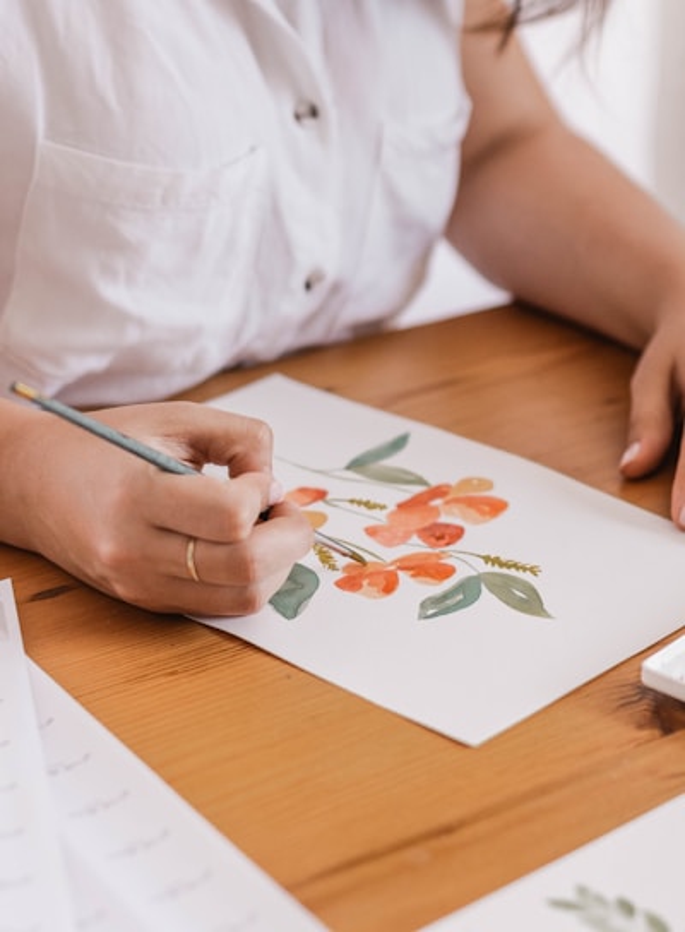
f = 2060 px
Could you tell me how far apart the paintbrush near <141, 451> and the spot at pixel <542, 495> really are?
A) 37.7 cm B) 22.1 cm
B)
Compute the depth of the paintbrush near <141, 451> in camera coordinates.
A) 49.3 cm B) 88.9 cm
B)
Depth to the spot at pixel <31, 340>, please.
A) 56.5 cm B) 106.6 cm C) 29.9 cm D) 201.3 cm
B)
Which is the more faraway one, the spot at pixel <119, 735> or the spot at pixel <542, 495>?
A) the spot at pixel <119, 735> B) the spot at pixel <542, 495>
B)
